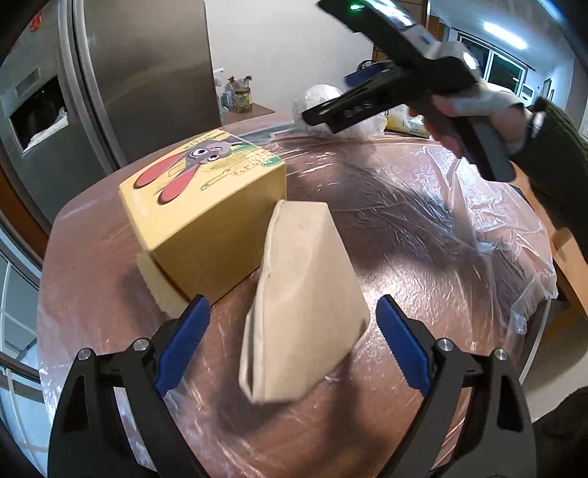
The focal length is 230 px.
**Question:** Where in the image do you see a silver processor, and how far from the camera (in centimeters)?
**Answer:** not found

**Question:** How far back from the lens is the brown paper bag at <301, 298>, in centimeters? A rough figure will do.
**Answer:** roughly 8 centimeters

